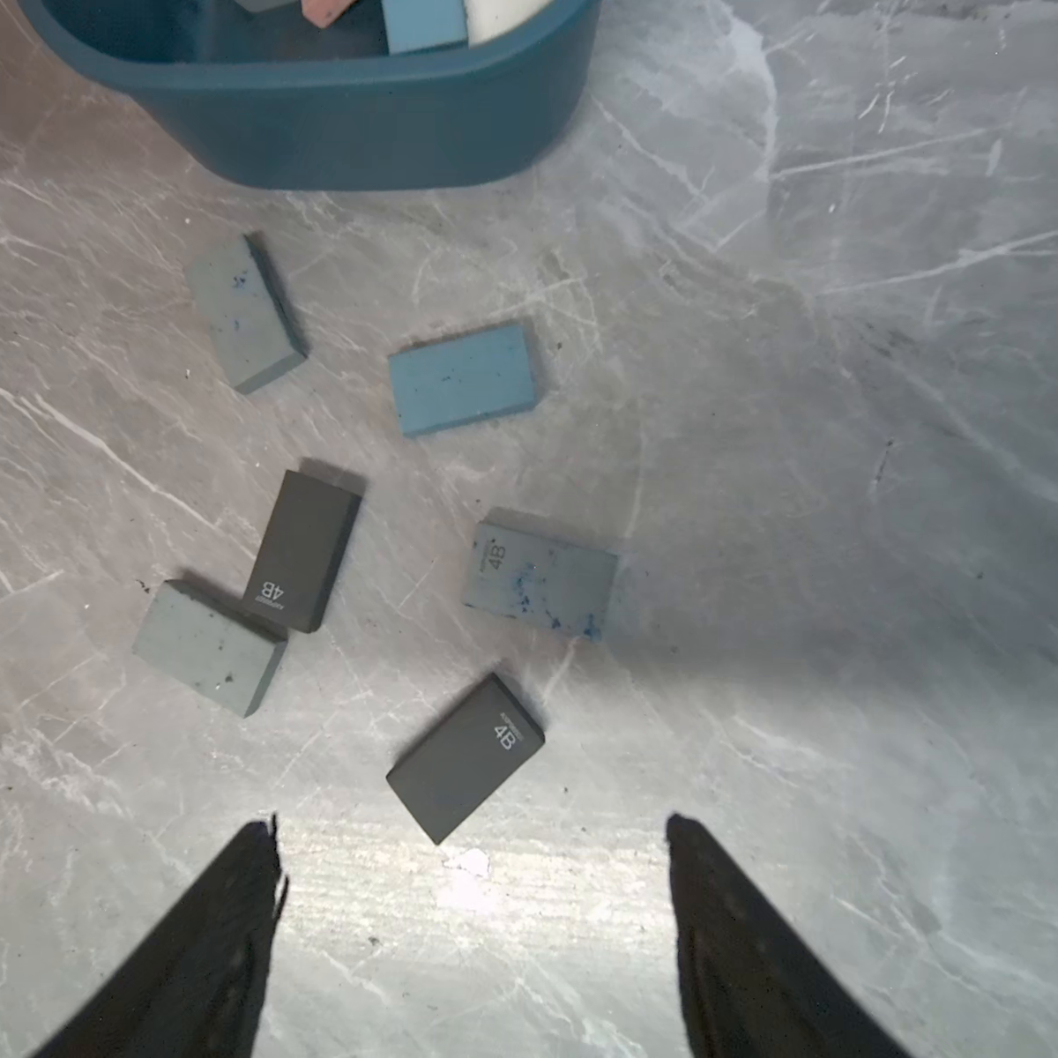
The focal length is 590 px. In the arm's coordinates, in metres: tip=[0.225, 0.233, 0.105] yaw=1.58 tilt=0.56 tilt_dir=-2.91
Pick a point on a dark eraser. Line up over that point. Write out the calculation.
Dark eraser: pixel (488, 736)
Going straight down, the gripper lands at: (514, 723)
Gap right in the picture ≈ -0.008 m
Gap up in the picture ≈ -0.004 m
Picture right, in the arm's axes = (cos(yaw), sin(yaw)) = (cos(1.58), sin(1.58)) = (-0.009, 1.000)
Picture up, in the arm's axes = (-sin(yaw), cos(yaw)) = (-1.000, -0.009)
Move = gap right × picture right + gap up × picture up = -0.008 × (-0.009, 1.000) + (-0.004) × (-1.000, -0.009) = (0.004, -0.008) m
Goal = tip + move = (0.225, 0.233) + (0.004, -0.008) = (0.229, 0.225) m
Length of the move = √(0.004² + (-0.008)²) = 0.009 m
Lined up to begin with (within 0.02 m)? 0.009 < 0.02, so yes
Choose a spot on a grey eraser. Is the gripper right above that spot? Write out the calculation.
Grey eraser: pixel (200, 641)
Going straight down, the gripper lands at: (514, 723)
Gap right in the picture ≈ -0.101 m
Gap up in the picture ≈ 0.021 m
Picture right, in the arm's axes = (cos(yaw), sin(yaw)) = (cos(1.58), sin(1.58)) = (-0.009, 1.000)
Picture up, in the arm's axes = (-sin(yaw), cos(yaw)) = (-1.000, -0.009)
Move = gap right × picture right + gap up × picture up = -0.101 × (-0.009, 1.000) + 0.021 × (-1.000, -0.009) = (-0.020, -0.101) m
Goal = tip + move = (0.225, 0.233) + (-0.020, -0.101) = (0.205, 0.132) m
Length of the move = √((-0.020)² + (-0.101)²) = 0.103 m
Lined up (within 0.02 m)? 0.103 ≥ 0.02, so no
